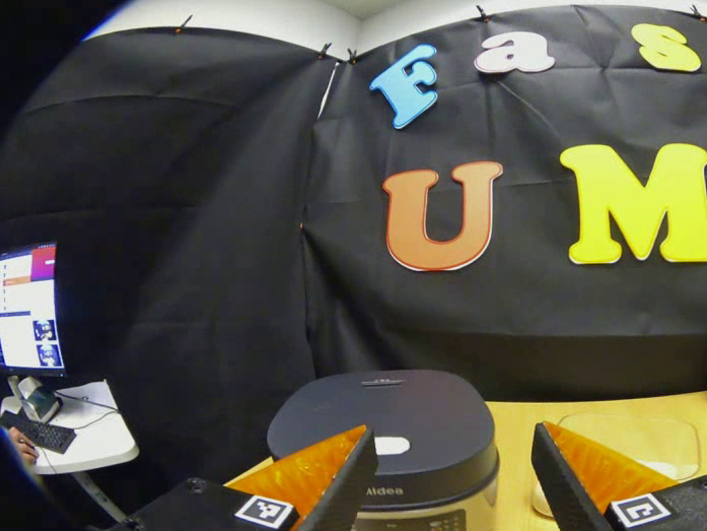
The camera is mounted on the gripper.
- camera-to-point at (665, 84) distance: 0.355 m
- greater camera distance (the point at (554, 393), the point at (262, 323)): The point at (262, 323)
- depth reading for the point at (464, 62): 0.746 m
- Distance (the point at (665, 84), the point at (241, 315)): 1.270 m
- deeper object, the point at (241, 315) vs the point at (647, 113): The point at (241, 315)
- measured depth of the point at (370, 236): 0.824 m
